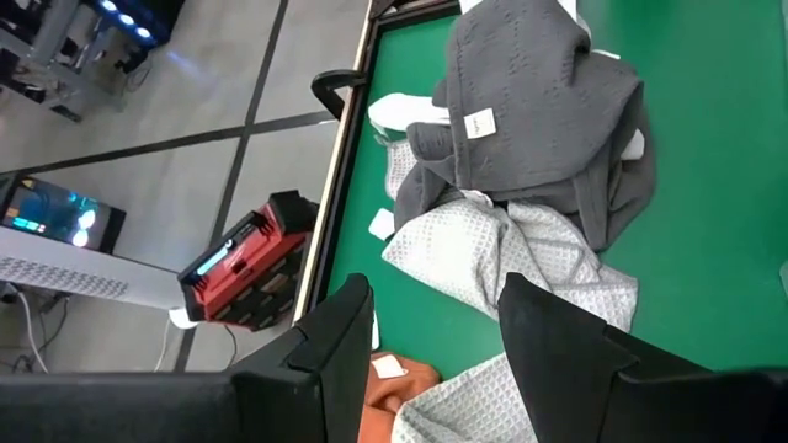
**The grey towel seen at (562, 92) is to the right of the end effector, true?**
yes

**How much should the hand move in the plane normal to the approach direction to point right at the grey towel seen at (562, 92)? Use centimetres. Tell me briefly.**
Go 12.5 centimetres to the right and 4.6 centimetres up.

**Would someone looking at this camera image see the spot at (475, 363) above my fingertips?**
No.

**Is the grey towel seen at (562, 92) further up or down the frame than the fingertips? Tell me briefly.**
In the frame, the grey towel seen at (562, 92) appears further up.

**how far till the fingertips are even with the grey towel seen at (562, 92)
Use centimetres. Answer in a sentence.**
The forward distance from the fingertips along the gripper's axis to the grey towel seen at (562, 92) is 25.1 centimetres.

